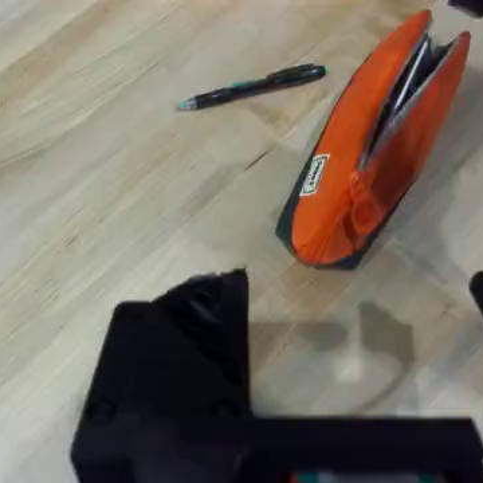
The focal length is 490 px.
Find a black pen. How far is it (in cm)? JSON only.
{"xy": [301, 74], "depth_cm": 46.3}
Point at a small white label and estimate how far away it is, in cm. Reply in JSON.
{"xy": [318, 161], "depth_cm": 39.5}
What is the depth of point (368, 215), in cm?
35.0
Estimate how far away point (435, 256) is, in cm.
43.0
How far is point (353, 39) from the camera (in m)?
0.484
